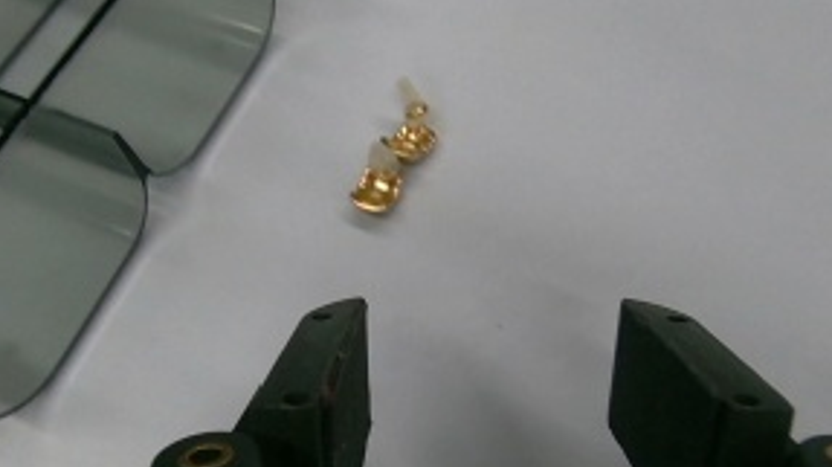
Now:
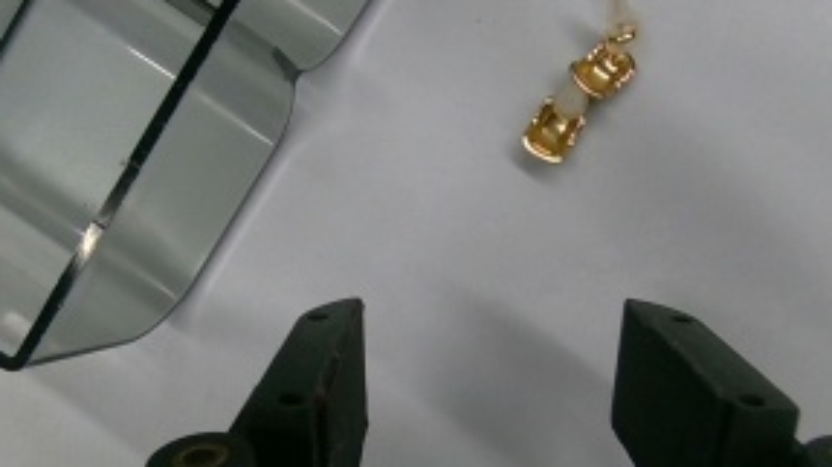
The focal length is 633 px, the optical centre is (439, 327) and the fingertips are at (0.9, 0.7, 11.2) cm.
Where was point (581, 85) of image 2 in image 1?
[392, 151]
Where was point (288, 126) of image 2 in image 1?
[145, 224]
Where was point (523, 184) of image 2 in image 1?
[359, 238]
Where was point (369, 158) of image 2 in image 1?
[221, 241]
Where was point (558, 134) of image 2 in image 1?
[382, 193]
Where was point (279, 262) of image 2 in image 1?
[142, 343]
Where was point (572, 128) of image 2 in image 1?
[393, 185]
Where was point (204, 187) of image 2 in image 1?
[61, 276]
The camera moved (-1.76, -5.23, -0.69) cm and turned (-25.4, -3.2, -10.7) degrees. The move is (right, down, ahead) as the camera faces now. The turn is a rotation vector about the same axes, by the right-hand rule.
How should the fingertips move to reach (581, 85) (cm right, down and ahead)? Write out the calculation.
Match in image 1: (392, 151)
Lens distortion: small
With the camera's turn undone = (392, 151) rotated by (25.4, 3.2, 10.7) degrees = (494, -224)
Disparity in y = -224 − 85 = -309 px
Pixels from centre = -224 − 327 = -551 px
Depth = (focal length × move down − pixels from centre × move ahead) / disparity = (633 × (-5.23) − (-551) × (-0.69)) / (-309) = (-3310.59 − 380.19) / (-309) = -3690.78 / (-309) = 11.9 cm
Right of the camera = (x − centre x) × depth / focal length = (581 − 439) × 11.9 / 633 = 2.7 cm
Down from the camera = (y − centre y) × depth / focal length = (85 − 327) × 11.9 / 633 = -4.5 cm
Offset = (right, down, depth) − fingertips = (2.7, -4.5, 11.9) − (0.9, 0.7, 11.2) = (1.8, -5.2, 0.7) cm
Would the fingertips close on that exact spot? no
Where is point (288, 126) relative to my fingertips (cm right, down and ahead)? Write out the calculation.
Match in image 1: (145, 224)
Lens distortion: small
With the camera's turn undone = (145, 224) rotated by (25.4, 3.2, 10.7) degrees = (187, -167)
Disparity in y = -167 − 126 = -293 px
Pixels from centre = -167 − 327 = -494 px
Depth = (focal length × move down − pixels from centre × move ahead) / disparity = (633 × (-5.23) − (-494) × (-0.69)) / (-293) = (-3310.59 − 340.86) / (-293) = -3651.45 / (-293) = 12.5 cm
Right of the camera = (x − centre x) × depth / focal length = (288 − 439) × 12.5 / 633 = -3.0 cm
Down from the camera = (y − centre y) × depth / focal length = (126 − 327) × 12.5 / 633 = -4.0 cm
Offset = (right, down, depth) − fingertips = (-3.0, -4.0, 12.5) − (0.9, 0.7, 11.2) = (-3.9, -4.7, 1.3) cm
Would the fingertips close on that exact spot? no
